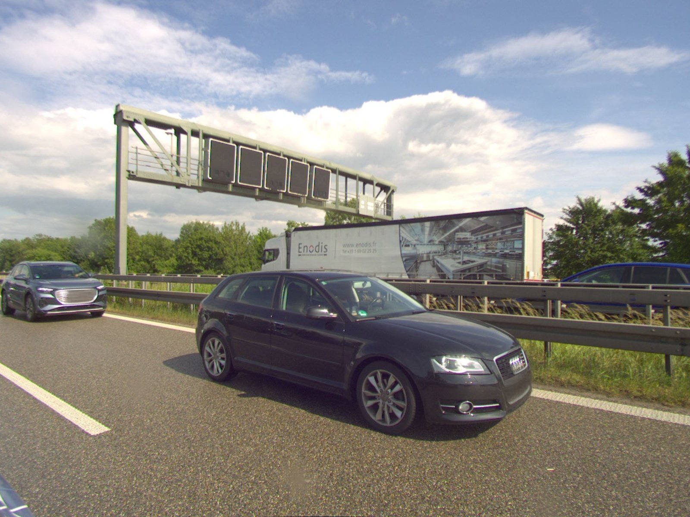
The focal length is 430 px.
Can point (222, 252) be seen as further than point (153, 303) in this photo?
Yes

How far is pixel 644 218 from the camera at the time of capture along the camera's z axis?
1042 inches

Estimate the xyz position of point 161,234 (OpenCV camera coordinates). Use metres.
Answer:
(-29.95, -3.89, 68.68)

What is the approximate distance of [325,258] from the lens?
24.1 meters

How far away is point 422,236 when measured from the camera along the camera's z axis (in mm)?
20453

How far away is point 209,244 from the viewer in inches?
2249

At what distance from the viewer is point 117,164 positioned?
17336 millimetres

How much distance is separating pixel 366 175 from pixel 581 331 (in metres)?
25.6

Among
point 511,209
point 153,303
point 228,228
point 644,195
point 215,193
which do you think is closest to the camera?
point 153,303

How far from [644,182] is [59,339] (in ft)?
100

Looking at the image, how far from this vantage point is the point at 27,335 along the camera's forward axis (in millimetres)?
8981

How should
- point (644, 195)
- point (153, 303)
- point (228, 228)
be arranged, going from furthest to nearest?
point (228, 228)
point (644, 195)
point (153, 303)

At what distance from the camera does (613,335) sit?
5344 millimetres

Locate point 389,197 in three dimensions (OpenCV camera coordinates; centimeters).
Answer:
(335, -450, 3283)

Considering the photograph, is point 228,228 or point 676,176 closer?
point 676,176

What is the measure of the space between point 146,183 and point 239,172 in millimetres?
4279

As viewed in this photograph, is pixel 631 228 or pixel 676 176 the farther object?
pixel 631 228

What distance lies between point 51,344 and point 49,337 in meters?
1.06

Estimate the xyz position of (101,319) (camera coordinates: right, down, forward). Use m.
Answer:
(-6.83, 1.66, 11.76)

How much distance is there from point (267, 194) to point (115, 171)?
7676 millimetres

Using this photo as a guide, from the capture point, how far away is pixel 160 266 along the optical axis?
2487 inches

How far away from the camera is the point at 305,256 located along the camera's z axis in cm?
2525

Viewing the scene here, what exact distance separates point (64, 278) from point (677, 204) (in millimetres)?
29673
